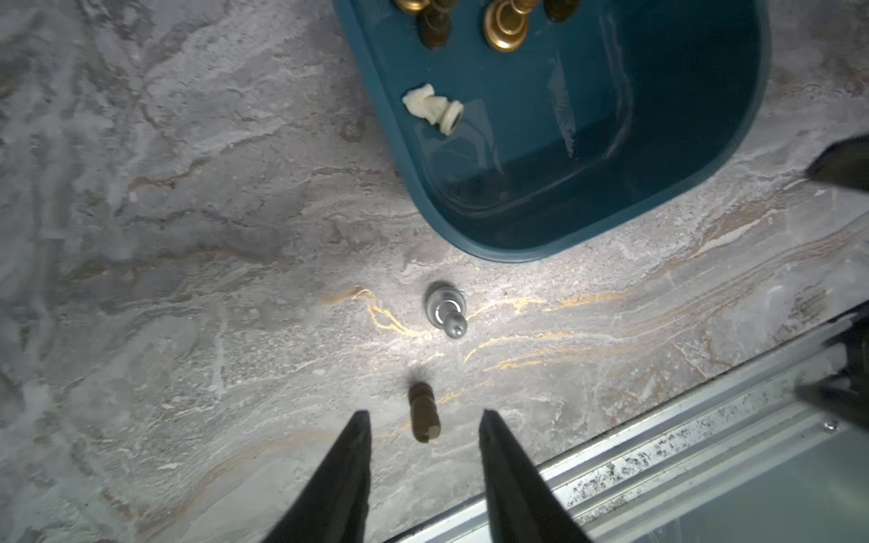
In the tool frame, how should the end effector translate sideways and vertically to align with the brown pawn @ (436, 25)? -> 4 mm right / 117 mm up
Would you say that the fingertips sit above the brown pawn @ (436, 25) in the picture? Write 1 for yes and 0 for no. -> 0
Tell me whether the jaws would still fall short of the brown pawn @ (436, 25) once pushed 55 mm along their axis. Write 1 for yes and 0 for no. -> 1
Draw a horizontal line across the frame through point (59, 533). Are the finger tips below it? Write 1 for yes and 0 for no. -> 0
